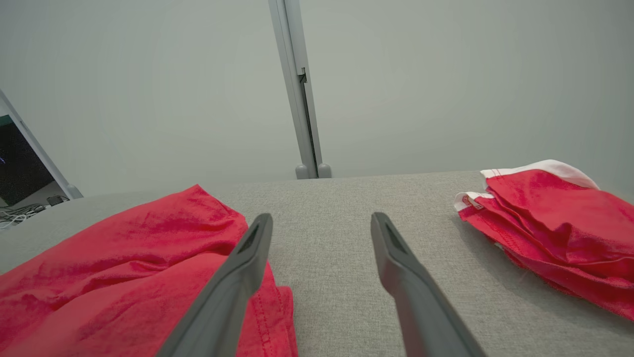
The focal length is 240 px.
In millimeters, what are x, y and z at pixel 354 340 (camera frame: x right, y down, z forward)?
(28, 103, 173)

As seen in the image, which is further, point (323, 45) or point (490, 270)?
point (323, 45)

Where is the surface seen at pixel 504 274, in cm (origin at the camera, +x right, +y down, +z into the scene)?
(16.0, 6.5, 20.1)

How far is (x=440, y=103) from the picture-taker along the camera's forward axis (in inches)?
23.42

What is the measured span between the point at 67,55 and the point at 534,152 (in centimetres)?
132.5

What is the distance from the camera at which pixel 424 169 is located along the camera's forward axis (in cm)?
68.9

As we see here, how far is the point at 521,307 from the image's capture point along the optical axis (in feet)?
0.58

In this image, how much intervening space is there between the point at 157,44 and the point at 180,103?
0.499 ft

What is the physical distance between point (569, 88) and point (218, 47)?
84.6cm

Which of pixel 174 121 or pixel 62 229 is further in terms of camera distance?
pixel 174 121

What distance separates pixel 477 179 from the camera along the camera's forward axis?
334 millimetres

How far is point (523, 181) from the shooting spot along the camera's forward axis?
23.8 cm

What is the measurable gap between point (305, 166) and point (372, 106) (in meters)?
0.26

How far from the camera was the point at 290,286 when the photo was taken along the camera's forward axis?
220 millimetres

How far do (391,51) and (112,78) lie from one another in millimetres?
775

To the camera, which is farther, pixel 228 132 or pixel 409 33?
pixel 228 132

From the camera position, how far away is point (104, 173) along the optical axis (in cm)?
88.1

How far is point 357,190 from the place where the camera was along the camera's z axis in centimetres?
35.5

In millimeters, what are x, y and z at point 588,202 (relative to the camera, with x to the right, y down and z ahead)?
(255, 5, 215)

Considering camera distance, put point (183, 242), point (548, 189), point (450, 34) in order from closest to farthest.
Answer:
1. point (183, 242)
2. point (548, 189)
3. point (450, 34)

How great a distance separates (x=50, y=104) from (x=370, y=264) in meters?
1.13

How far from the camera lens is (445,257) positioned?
8.84 inches

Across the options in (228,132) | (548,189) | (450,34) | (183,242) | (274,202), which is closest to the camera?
(183,242)
